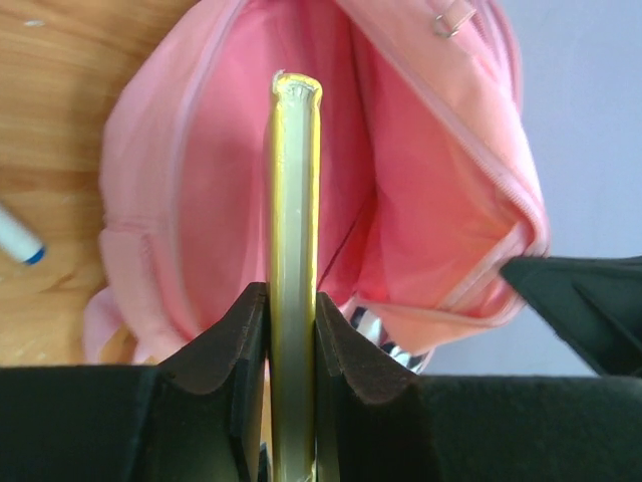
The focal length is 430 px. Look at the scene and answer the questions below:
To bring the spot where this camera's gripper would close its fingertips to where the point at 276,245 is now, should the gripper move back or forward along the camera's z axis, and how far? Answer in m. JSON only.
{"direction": "back", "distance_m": 0.036}

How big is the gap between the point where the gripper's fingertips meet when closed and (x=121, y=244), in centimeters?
15.2

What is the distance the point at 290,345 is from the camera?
114 millimetres

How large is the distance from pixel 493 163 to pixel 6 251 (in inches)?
10.53

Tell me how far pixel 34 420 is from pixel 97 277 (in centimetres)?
27.7

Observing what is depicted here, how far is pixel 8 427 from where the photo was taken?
3.0 cm

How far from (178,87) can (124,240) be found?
0.09 meters

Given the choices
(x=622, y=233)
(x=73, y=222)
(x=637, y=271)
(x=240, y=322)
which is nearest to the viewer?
(x=240, y=322)

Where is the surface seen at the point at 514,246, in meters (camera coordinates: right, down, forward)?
(0.106, 0.003, 0.245)

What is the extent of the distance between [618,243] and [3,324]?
0.68m

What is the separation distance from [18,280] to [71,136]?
0.298 ft

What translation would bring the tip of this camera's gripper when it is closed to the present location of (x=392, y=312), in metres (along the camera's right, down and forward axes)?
(0.064, 0.034, 0.181)

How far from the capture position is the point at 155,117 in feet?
0.78

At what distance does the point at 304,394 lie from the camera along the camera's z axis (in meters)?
0.12

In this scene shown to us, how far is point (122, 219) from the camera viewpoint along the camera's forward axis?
0.824 feet

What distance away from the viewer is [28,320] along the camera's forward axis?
0.24 m

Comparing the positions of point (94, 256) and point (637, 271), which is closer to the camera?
point (637, 271)

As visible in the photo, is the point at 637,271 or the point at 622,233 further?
the point at 622,233

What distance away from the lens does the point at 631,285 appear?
0.752 feet

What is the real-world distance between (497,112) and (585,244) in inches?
18.84

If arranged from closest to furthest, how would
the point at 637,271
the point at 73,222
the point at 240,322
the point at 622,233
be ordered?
the point at 240,322, the point at 637,271, the point at 73,222, the point at 622,233

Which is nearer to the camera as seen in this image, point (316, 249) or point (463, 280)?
point (316, 249)

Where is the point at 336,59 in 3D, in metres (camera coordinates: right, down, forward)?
(0.013, -0.161, 0.387)

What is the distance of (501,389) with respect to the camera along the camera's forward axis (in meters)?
0.03

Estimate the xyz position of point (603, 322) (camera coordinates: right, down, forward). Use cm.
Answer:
(14.7, 4.3, 23.4)

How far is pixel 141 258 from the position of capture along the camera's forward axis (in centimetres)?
25.3

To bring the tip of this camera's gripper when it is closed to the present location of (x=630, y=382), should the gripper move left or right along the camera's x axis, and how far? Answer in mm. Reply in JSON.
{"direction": "right", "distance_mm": 36}
